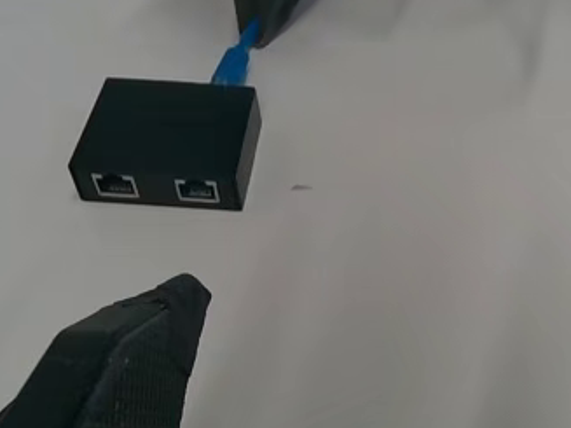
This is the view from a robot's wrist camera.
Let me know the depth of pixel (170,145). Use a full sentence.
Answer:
From the viewpoint of this photo, pixel (170,145) is 23.2 cm away.
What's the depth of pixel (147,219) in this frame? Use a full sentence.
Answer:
The z-distance from the camera to pixel (147,219) is 23.2 cm.
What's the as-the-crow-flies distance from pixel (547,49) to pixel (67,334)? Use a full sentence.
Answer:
The direct distance between pixel (547,49) and pixel (67,334) works out to 24.9 cm.
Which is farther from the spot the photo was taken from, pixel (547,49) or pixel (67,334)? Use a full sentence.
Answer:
Checking pixel (547,49) against pixel (67,334), the farther from the camera turns out to be pixel (547,49).
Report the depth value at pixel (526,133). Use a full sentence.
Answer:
In camera coordinates, pixel (526,133) has a depth of 24.8 cm.
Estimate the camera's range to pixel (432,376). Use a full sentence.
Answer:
Pixel (432,376) lies at roughly 19.0 cm from the camera.
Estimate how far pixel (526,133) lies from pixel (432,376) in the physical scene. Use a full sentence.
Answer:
The real-world distance between pixel (432,376) and pixel (526,133) is approximately 10.7 cm.
